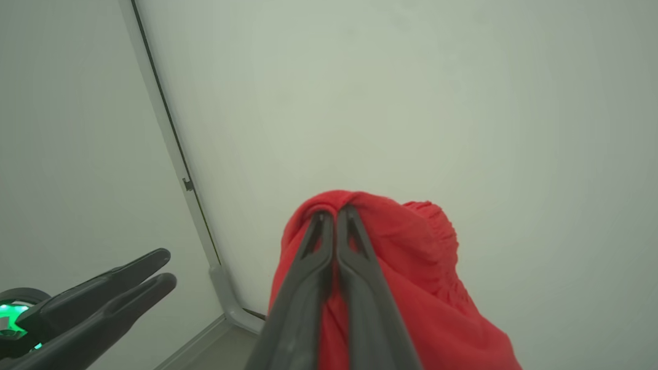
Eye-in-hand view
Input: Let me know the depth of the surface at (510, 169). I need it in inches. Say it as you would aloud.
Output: Sixteen inches.
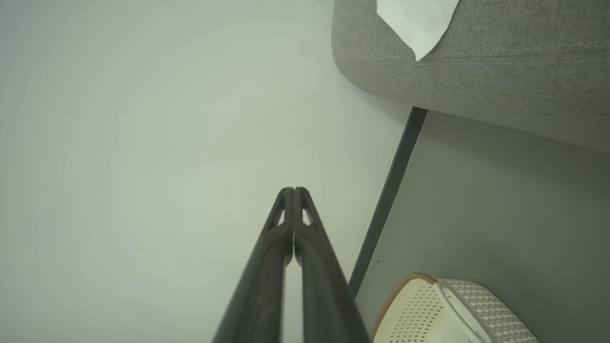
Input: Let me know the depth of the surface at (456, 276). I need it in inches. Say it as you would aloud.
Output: Twenty inches.
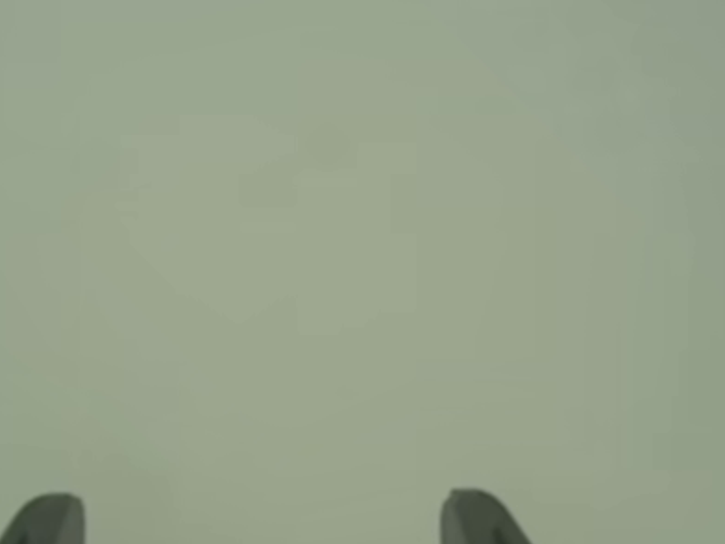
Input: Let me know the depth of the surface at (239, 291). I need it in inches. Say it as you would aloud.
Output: Fifteen inches.
